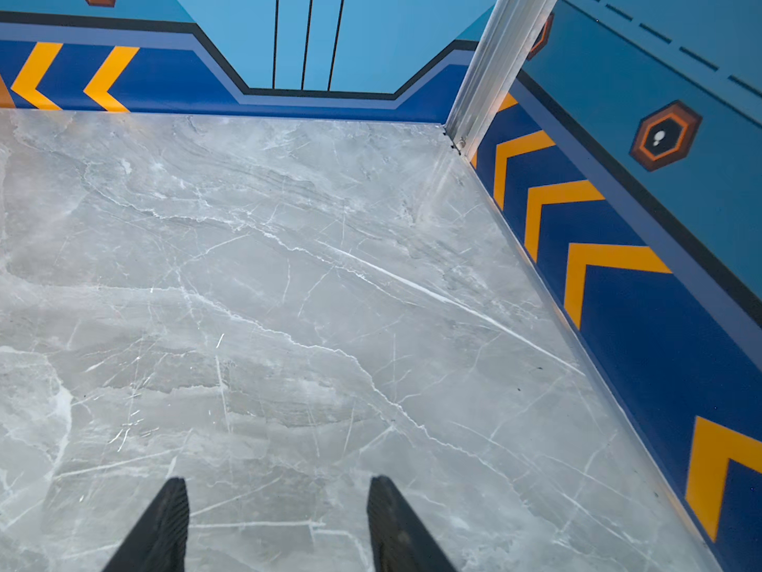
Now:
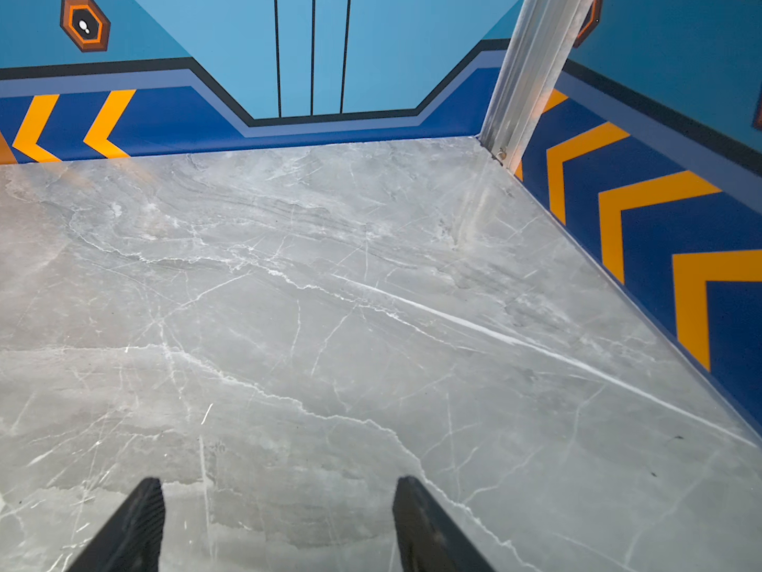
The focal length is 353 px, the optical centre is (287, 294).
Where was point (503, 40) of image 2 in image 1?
[473, 42]
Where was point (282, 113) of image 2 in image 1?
[275, 85]
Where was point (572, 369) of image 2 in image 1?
[482, 321]
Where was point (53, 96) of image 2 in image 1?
[56, 45]
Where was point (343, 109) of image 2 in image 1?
[330, 87]
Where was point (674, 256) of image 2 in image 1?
[570, 245]
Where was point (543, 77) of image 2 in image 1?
[501, 81]
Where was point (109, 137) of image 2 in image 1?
[109, 90]
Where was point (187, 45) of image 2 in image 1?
[192, 11]
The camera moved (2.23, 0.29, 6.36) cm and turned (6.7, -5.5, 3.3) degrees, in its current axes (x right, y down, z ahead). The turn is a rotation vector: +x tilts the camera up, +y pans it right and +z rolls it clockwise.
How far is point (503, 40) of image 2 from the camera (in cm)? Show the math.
Match in image 1: (473, 42)
Lens distortion: small, but non-square pixels can throw off triangulation
Depth ≈ 37.8 cm
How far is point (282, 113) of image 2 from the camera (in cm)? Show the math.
Match in image 1: (275, 85)
Lens distortion: small, but non-square pixels can throw off triangulation
Depth ≈ 41.3 cm
